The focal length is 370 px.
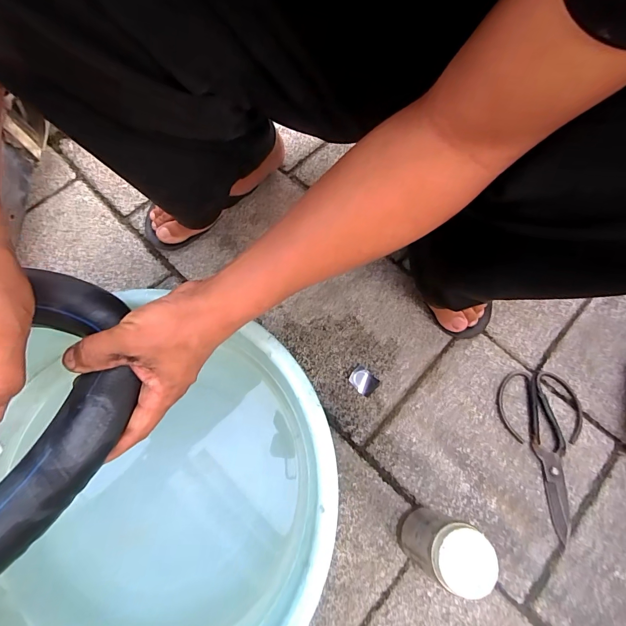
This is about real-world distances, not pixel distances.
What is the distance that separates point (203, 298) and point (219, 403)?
268 mm

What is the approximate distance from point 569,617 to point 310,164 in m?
0.71

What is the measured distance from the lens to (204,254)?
0.58 metres

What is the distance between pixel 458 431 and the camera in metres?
0.49

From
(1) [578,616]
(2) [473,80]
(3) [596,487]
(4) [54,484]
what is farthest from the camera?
(3) [596,487]

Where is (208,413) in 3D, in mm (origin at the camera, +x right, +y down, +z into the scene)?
(-149, 143, 525)

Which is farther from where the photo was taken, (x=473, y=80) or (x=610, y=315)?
(x=610, y=315)

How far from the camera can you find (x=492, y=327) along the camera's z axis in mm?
541

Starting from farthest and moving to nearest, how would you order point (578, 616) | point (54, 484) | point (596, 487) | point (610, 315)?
point (610, 315) > point (596, 487) > point (578, 616) > point (54, 484)

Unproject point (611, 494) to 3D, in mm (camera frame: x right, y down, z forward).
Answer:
(374, 227, 460)

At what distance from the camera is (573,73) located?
186 mm

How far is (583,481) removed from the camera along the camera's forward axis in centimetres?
46.2

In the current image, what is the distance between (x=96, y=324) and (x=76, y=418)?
0.08 metres

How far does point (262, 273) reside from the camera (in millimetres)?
305

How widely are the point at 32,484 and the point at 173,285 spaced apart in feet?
1.10

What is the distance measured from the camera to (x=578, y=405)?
496mm

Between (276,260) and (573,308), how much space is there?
48.7 centimetres

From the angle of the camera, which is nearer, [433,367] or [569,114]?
[569,114]

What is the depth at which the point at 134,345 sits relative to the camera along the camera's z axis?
285 mm

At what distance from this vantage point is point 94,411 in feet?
0.96

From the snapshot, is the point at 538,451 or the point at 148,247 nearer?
the point at 538,451

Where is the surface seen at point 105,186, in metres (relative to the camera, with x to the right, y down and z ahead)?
(-0.346, -0.211, 0.611)

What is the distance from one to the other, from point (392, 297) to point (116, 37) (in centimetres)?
43.7
